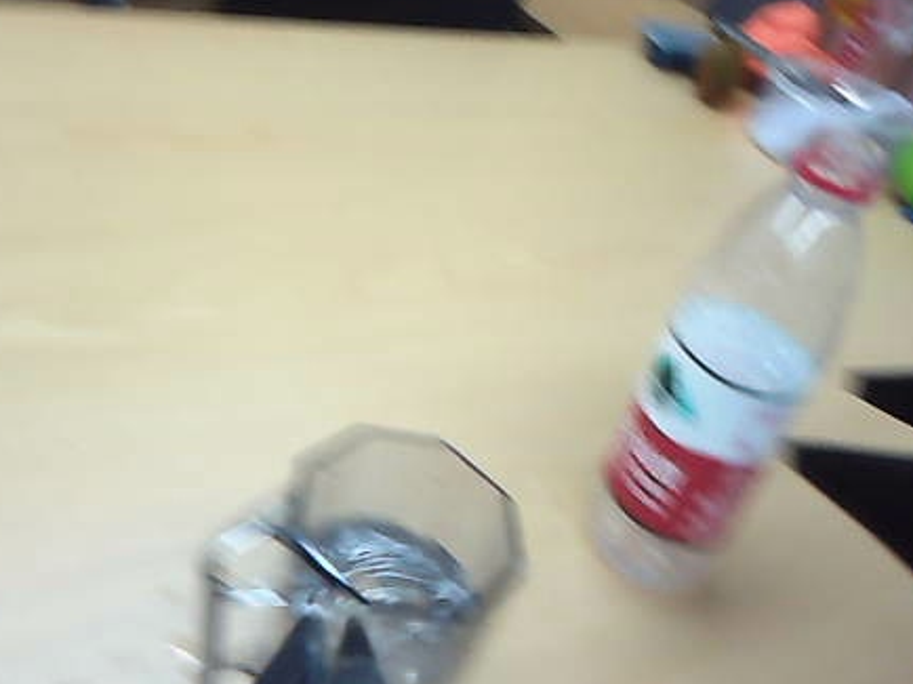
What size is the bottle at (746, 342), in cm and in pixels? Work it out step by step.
Actual span ≈ 23.6 cm
Opposite edges: (622, 570), (860, 134)
Apparent span = √((860 − 622)² + (570 − 134)²) = 497 px
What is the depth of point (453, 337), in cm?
60.8
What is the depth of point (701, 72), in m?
1.15
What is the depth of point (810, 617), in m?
0.49
